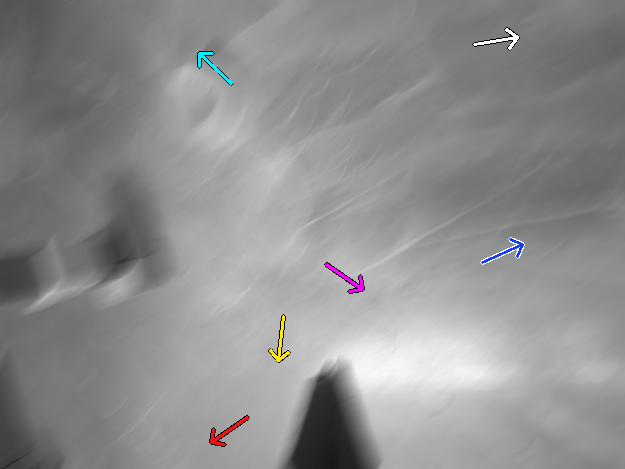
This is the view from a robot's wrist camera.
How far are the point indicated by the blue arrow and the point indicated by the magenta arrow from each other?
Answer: 9cm
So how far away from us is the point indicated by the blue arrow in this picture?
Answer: 12cm
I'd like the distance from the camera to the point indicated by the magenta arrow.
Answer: 17cm
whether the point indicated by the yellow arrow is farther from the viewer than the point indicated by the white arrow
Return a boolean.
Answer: True
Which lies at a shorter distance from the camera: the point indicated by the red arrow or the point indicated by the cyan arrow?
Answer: The point indicated by the cyan arrow
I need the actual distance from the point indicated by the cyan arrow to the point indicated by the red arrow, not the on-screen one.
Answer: 32cm
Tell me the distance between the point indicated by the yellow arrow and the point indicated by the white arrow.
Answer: 23cm
